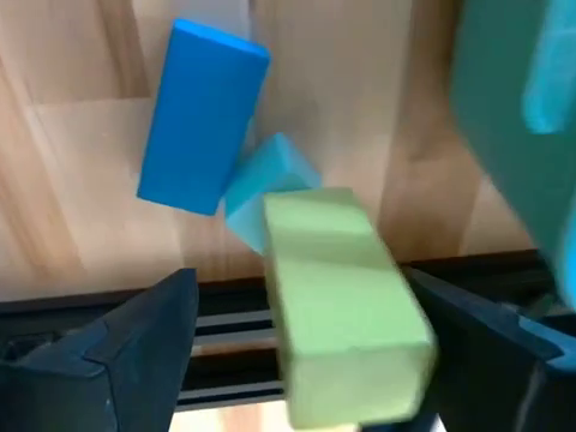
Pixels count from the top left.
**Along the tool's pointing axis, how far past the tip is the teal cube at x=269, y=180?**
1.2 in.

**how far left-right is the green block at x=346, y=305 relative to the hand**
Right: 0.3 in.

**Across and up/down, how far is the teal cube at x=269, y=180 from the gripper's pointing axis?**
Left: 0.4 in, then up: 0.8 in.

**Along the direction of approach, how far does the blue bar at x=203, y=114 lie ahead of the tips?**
1.5 in.

